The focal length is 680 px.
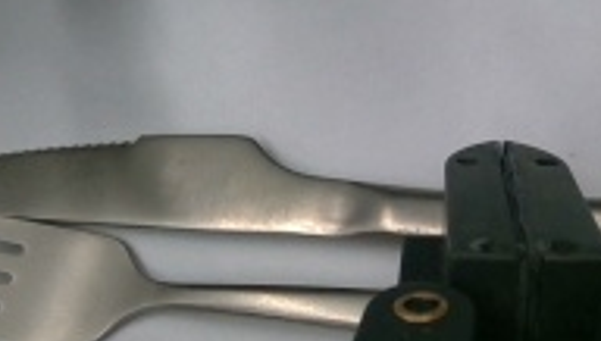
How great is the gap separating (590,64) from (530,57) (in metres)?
0.012

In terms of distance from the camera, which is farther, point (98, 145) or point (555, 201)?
point (98, 145)

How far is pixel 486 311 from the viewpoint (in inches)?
2.93

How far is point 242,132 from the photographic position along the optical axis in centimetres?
14.5

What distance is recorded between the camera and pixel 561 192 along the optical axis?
0.084 metres

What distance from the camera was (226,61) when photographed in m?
0.156

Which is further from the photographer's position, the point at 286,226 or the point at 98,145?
the point at 98,145

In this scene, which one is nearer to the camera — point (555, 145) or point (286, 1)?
point (555, 145)

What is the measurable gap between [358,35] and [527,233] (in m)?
0.081

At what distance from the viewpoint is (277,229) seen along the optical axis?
0.431 ft

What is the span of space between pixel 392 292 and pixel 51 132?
110mm

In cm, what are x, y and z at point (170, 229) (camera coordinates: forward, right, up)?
(13.9, -2.4, -1.1)

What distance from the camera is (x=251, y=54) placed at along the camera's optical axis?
0.154 metres

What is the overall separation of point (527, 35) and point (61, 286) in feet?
0.341

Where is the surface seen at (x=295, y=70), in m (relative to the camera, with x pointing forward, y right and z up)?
(0.149, -0.001, 0.022)

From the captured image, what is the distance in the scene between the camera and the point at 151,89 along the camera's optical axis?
0.159 meters

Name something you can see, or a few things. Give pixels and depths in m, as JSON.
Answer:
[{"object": "knife", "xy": [395, 201], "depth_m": 0.123}]

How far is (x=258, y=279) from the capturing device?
129 mm
